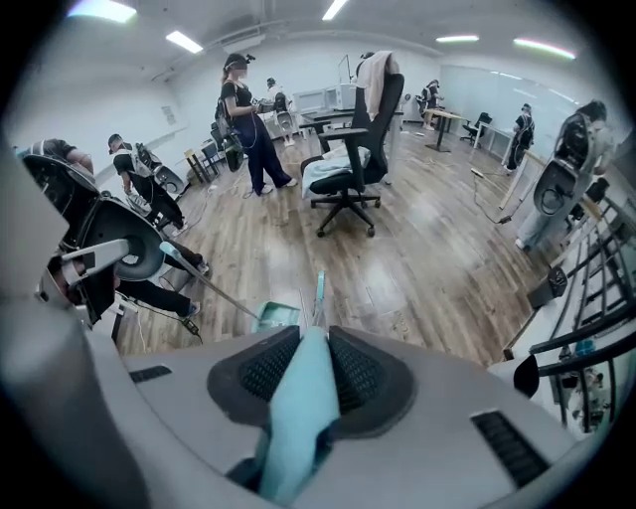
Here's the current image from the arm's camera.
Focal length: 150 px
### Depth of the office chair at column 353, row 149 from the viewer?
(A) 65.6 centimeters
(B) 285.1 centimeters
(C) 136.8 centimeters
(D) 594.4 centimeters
(A)

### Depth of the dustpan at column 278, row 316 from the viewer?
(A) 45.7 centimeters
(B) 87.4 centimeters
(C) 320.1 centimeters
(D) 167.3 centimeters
(B)

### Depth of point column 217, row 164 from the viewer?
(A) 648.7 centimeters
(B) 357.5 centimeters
(B)

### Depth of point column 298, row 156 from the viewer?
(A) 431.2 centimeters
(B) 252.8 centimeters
(B)

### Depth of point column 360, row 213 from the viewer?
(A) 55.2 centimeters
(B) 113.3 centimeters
(B)

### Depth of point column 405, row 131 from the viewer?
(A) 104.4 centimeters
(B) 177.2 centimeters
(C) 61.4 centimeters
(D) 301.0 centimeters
(D)

